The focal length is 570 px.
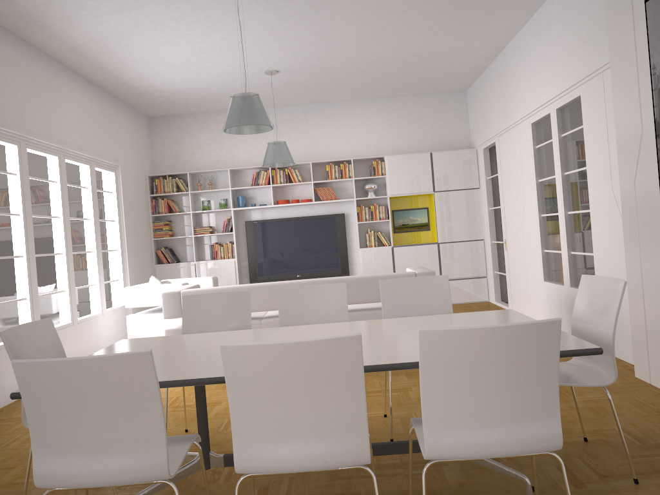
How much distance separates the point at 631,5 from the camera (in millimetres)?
3992

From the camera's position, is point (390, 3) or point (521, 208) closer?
point (390, 3)

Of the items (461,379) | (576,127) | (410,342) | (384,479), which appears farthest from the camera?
(576,127)

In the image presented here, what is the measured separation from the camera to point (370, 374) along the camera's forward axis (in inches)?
200

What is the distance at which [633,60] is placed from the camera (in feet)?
13.2

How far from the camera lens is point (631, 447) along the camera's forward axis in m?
3.05

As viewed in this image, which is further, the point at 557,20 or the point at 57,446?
the point at 557,20

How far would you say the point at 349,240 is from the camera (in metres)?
9.53

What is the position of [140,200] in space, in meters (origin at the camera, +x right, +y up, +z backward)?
(-2.95, 0.55, -8.91)

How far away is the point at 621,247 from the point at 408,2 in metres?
3.05

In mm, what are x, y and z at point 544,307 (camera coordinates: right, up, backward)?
(2512, -847, -6698)

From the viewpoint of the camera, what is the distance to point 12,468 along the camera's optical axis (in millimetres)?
3484

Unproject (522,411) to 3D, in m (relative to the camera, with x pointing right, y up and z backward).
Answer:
(0.65, -0.60, -1.94)

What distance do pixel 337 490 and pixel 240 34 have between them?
4.89m

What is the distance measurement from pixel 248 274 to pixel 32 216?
13.8 ft

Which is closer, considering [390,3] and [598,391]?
[598,391]

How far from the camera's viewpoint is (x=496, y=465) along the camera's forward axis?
2666mm

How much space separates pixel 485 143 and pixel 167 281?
5.06 metres

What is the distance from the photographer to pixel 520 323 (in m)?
1.85

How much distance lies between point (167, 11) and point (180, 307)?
9.23ft

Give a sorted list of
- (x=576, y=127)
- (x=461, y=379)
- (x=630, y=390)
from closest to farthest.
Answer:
(x=461, y=379) < (x=630, y=390) < (x=576, y=127)

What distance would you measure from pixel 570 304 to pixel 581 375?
130 inches

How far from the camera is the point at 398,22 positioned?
6191 mm
